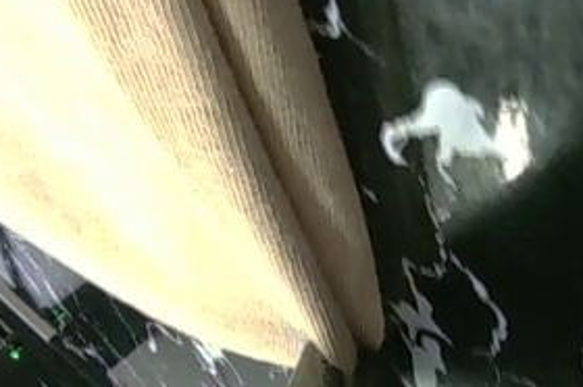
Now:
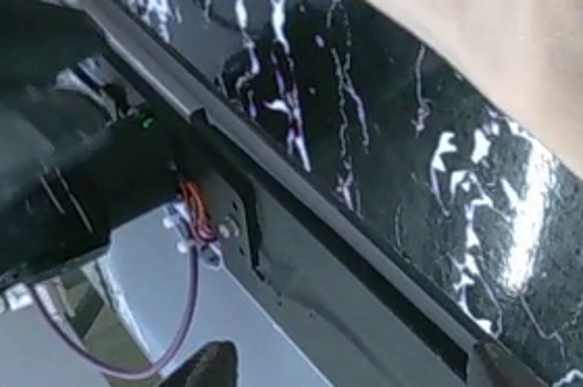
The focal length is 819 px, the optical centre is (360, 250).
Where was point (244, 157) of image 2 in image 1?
[95, 377]
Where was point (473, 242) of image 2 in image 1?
out of view
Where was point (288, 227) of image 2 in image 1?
out of view
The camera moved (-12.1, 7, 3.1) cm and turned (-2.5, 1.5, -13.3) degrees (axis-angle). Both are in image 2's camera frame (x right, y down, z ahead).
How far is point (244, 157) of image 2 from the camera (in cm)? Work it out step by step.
In image 1: (95, 377)
Lens distortion: small
Corrected for the turn = (95, 377) rotated by (2.5, -1.5, 13.3) degrees = (54, 275)
Parallax in x = 54 - 244 = -190 px
Pixels from centre = 54 - 360 = -306 px
Depth = (focal length * move right - pixels from centre * move ahead) / parallax = (819 * (-12.1) - (-306) * 3.1) / (-190) = (-9909.9 - (-948.6)) / (-190) = -8961.3 / (-190) = 47.2 cm
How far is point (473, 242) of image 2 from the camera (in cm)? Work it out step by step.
In image 1: out of view, so can't triangulate
Depth ≈ 31.4 cm
